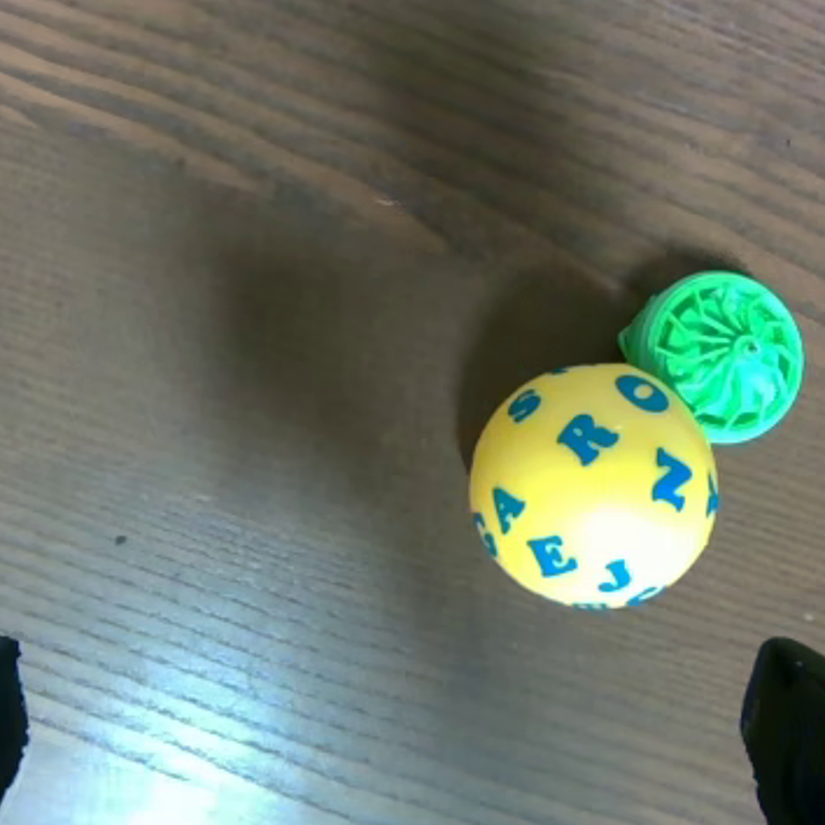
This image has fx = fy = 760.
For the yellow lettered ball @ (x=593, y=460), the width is 6 cm.
